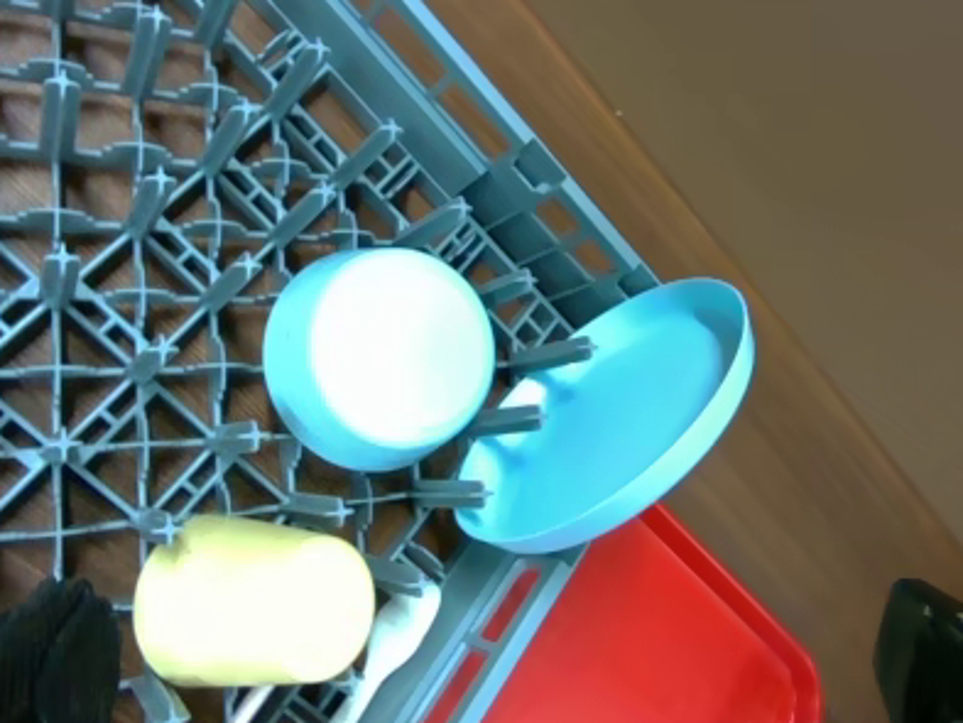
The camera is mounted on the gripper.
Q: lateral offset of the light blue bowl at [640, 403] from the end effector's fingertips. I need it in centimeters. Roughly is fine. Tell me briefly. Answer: 7 cm to the right, more or less.
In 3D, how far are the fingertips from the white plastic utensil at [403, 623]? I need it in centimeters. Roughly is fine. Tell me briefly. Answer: 35 cm, roughly.
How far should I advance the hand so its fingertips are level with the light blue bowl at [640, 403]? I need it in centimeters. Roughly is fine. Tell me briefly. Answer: The light blue bowl at [640, 403]: 28 cm.
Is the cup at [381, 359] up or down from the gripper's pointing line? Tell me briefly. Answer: Move down.
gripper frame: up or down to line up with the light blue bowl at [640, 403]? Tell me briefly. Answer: Move the gripper down.
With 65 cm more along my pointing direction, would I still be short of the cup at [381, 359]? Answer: no
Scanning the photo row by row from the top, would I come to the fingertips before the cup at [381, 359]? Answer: No.
